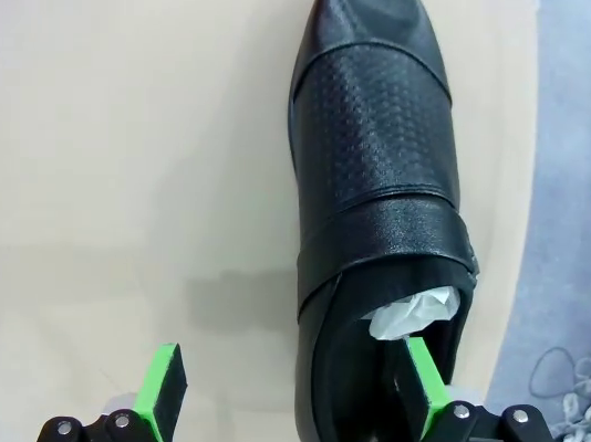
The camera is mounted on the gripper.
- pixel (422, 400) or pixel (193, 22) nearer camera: Pixel (422, 400)
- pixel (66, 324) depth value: 8.3 in
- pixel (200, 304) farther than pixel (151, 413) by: 5.0 in
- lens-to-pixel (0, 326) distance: 8.1 in
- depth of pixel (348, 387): 7.1 in
